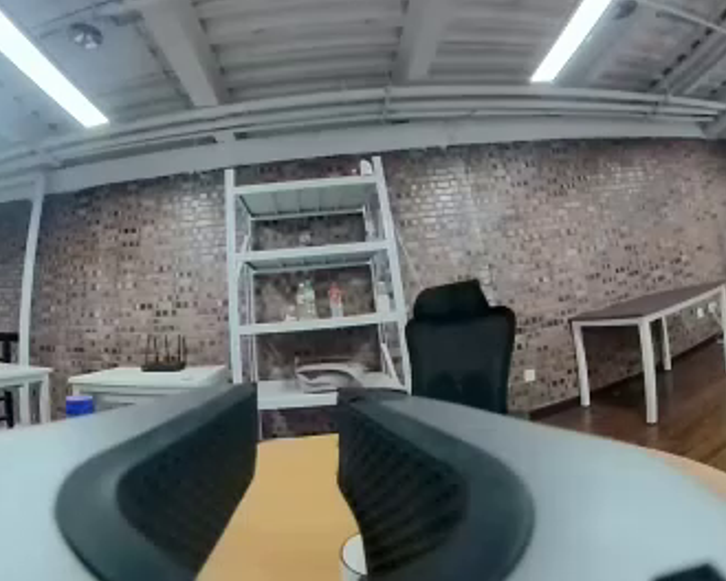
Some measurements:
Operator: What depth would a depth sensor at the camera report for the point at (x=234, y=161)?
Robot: 2.47m
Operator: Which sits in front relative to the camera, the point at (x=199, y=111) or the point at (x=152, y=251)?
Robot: the point at (x=199, y=111)
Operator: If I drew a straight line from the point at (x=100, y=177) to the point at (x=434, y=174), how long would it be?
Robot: 3.01m
